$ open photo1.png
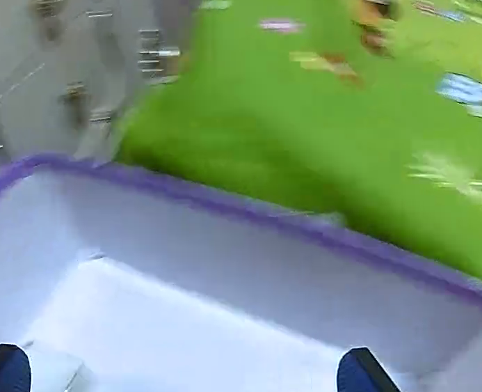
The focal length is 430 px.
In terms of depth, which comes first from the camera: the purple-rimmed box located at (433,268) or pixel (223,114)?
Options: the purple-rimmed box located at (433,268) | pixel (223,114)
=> the purple-rimmed box located at (433,268)
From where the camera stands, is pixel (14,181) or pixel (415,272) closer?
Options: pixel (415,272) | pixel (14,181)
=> pixel (415,272)
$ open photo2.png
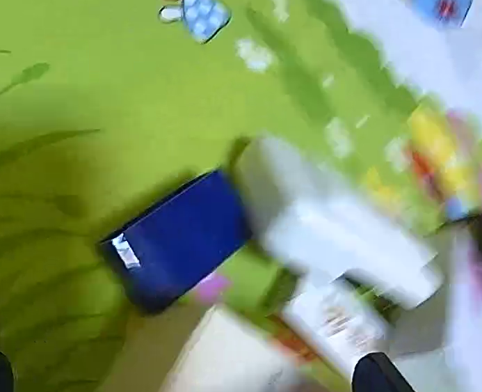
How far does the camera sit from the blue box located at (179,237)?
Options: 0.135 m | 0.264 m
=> 0.135 m
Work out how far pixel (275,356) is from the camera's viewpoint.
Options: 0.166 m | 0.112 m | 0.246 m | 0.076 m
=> 0.112 m
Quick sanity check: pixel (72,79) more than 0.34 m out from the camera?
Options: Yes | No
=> No
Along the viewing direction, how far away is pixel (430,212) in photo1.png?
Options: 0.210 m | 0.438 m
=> 0.210 m
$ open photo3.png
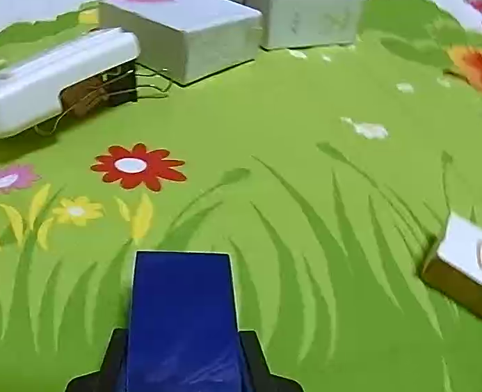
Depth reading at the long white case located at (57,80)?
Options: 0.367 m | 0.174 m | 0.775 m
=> 0.174 m
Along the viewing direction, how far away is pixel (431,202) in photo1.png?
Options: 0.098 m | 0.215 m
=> 0.215 m
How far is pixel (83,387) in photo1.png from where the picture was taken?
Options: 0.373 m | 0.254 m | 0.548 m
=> 0.254 m
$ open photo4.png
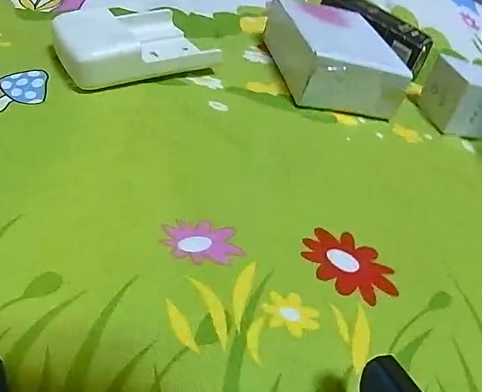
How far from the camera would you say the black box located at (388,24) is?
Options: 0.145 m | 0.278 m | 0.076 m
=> 0.278 m
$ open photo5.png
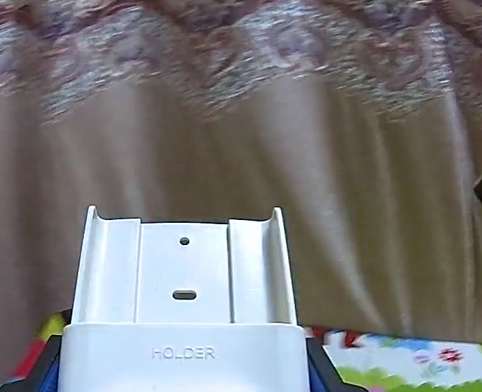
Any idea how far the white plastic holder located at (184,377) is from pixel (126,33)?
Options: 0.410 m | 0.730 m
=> 0.730 m
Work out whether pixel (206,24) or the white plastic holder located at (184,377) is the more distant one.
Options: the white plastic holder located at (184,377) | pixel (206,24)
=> pixel (206,24)
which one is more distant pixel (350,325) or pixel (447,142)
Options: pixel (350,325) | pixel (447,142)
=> pixel (350,325)
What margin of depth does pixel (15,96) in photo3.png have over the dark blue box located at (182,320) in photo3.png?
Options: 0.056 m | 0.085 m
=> 0.056 m
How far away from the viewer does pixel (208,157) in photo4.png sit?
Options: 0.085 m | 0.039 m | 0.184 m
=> 0.184 m
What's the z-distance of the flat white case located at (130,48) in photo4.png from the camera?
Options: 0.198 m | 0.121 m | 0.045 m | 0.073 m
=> 0.198 m
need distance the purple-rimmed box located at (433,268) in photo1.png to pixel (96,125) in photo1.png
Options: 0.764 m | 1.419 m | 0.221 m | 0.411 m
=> 0.411 m
